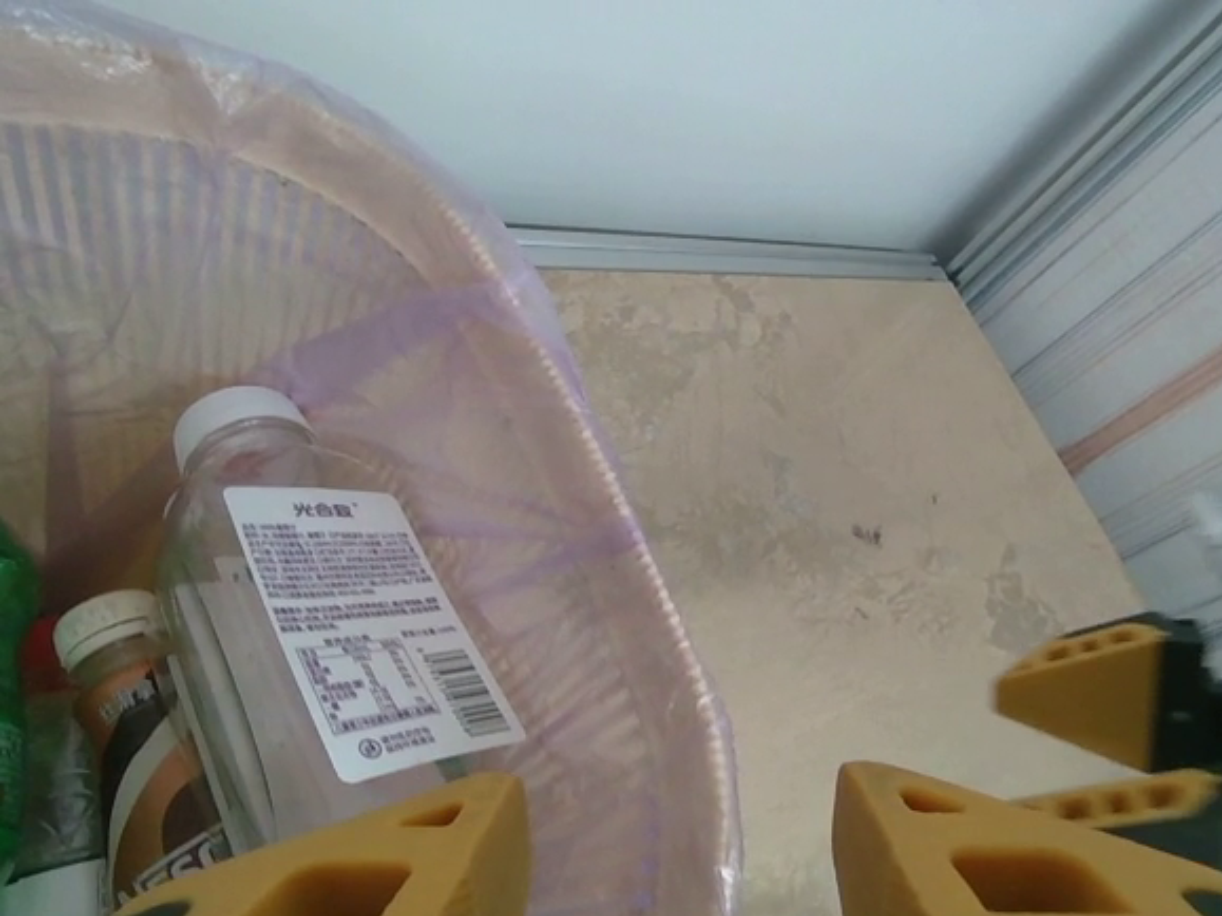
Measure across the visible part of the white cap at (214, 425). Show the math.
Physical span ≈ 3.5 cm
Edge pixels: (173, 440), (290, 399)
Span in pixels = √((290 - 173)² + (440 - 399)²) = 124 px
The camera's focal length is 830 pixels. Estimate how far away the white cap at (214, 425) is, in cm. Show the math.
Depth = focal length × physical span / span in pixels = 830 × 3.5 / 124 = 23.4 cm
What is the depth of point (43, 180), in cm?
20.0
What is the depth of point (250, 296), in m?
0.23
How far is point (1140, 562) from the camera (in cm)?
86.6
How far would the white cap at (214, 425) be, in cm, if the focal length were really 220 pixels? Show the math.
Depth = focal length × physical span / span in pixels = 220 × 3.5 / 124 = 6.2 cm
